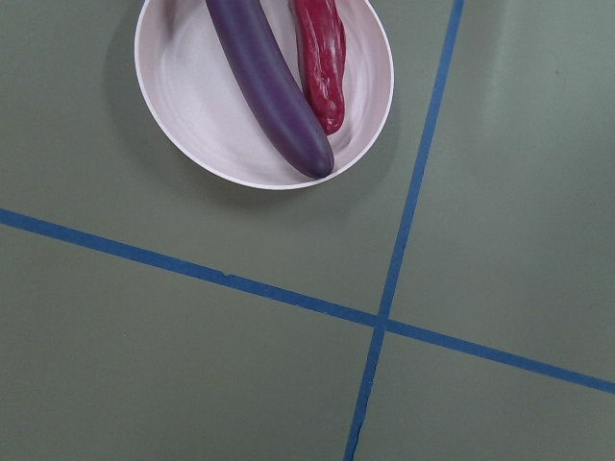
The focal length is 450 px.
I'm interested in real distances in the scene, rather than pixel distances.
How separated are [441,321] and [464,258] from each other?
0.195 ft

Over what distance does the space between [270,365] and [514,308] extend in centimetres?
22.6

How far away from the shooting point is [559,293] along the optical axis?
41.7 centimetres

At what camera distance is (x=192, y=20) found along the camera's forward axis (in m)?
0.347

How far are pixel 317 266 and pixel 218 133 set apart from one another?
0.429 feet

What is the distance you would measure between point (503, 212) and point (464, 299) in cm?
8.9

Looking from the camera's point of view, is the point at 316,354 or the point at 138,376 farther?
the point at 316,354

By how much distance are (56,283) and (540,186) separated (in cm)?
42.0

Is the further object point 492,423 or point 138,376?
point 492,423

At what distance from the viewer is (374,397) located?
36.5cm

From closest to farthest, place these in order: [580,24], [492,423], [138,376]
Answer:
[138,376], [492,423], [580,24]

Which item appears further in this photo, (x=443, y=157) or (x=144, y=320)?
(x=443, y=157)

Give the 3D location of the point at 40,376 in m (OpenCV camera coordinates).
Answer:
(-0.186, 0.101, 0.309)

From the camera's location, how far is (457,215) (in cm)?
39.8

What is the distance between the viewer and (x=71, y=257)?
32.0 cm

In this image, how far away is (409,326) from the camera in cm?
37.8

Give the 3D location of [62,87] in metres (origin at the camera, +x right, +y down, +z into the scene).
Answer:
(-0.180, -0.107, 0.328)

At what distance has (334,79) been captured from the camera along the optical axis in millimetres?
348

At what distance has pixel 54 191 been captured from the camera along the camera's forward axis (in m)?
0.321

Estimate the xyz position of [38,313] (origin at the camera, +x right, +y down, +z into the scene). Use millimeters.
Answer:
(-189, 57, 312)

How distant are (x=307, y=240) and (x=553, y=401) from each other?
0.894ft

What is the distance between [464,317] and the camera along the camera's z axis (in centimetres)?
39.1

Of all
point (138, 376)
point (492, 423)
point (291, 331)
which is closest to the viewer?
point (138, 376)
